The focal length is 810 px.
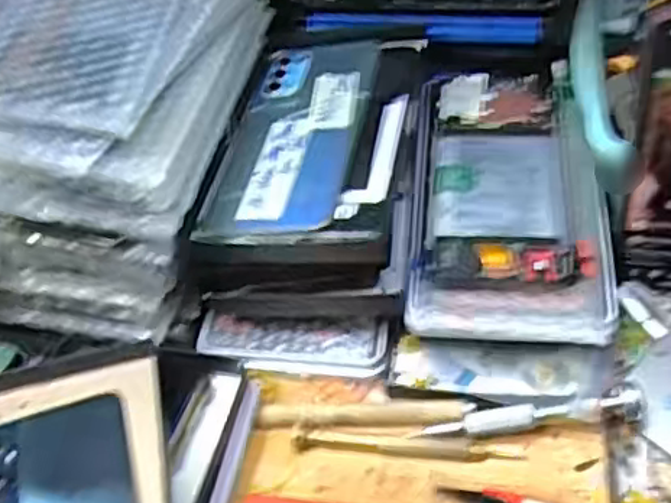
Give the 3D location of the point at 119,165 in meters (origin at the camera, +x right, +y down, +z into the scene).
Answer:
(-0.094, -0.037, 0.354)

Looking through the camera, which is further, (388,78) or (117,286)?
(388,78)

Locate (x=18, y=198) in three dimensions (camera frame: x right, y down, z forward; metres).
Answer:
(-0.143, -0.024, 0.366)

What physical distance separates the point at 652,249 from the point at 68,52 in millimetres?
305

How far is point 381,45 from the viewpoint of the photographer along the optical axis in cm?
46.6

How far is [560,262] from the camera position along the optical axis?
0.391 metres

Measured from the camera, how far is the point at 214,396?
399 mm

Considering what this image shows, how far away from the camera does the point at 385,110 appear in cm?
43.2

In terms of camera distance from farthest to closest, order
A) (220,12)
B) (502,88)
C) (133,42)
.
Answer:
1. (502,88)
2. (220,12)
3. (133,42)

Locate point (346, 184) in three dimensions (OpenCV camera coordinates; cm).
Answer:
(0.5, -3.3, 40.0)

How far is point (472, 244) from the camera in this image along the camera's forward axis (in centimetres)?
39.6

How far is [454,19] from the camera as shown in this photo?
0.472 m

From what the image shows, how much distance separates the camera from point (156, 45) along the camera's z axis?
0.377 metres

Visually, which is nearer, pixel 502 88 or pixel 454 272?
pixel 454 272

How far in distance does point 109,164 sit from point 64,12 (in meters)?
0.086

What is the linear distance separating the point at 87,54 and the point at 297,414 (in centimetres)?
19.6

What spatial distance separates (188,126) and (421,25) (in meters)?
0.166

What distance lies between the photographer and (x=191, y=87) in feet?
1.278

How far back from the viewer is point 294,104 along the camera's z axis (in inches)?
17.67

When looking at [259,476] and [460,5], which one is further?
[460,5]

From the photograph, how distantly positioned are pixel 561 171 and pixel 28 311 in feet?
0.956

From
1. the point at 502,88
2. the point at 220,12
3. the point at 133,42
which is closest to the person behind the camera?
the point at 133,42

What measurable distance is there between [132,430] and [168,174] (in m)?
0.115
